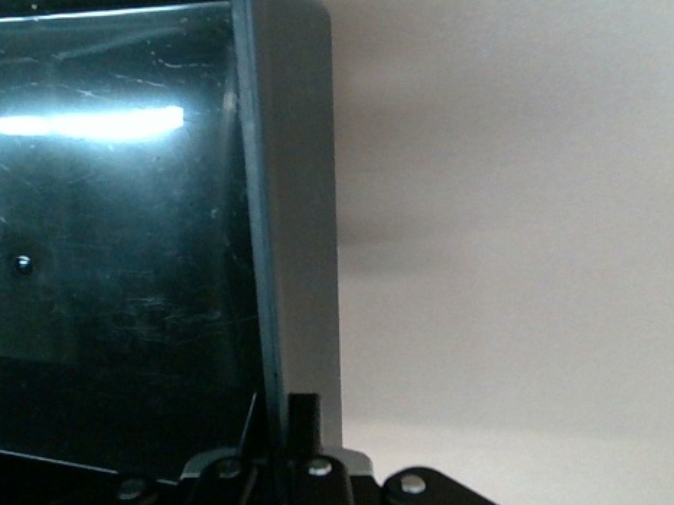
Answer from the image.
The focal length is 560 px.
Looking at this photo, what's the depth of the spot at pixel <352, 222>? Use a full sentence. The spot at pixel <352, 222> is at a depth of 28.2 centimetres.
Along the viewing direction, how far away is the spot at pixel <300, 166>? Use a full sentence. The spot at pixel <300, 166> lies at roughly 13.9 centimetres from the camera.
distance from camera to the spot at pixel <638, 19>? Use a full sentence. The picture puts the spot at pixel <638, 19> at a depth of 22.2 centimetres.
